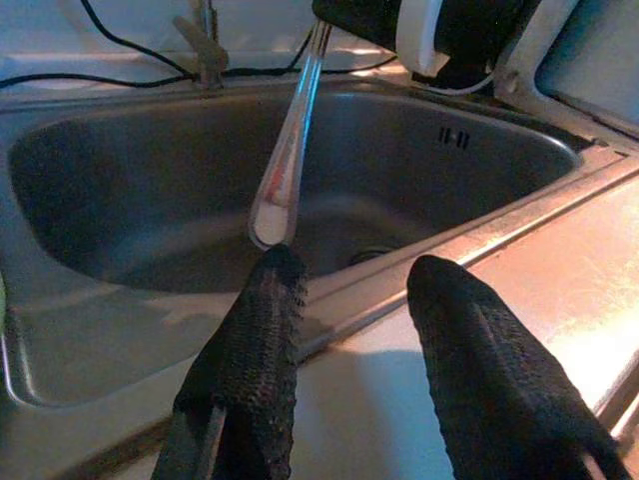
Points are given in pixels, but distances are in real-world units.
est. distance point (556, 330) to point (607, 335) ... 2.0 centimeters
farther one between point (161, 269) and point (579, 145) ... Point (161, 269)
point (54, 71) depth estimate ... 42.3 centimeters
front-most of point (556, 330), point (56, 39) ... Point (556, 330)
further back: point (607, 335) or point (44, 431) ... Point (607, 335)
real distance point (54, 71) to point (161, 269) ... 23.7 centimeters
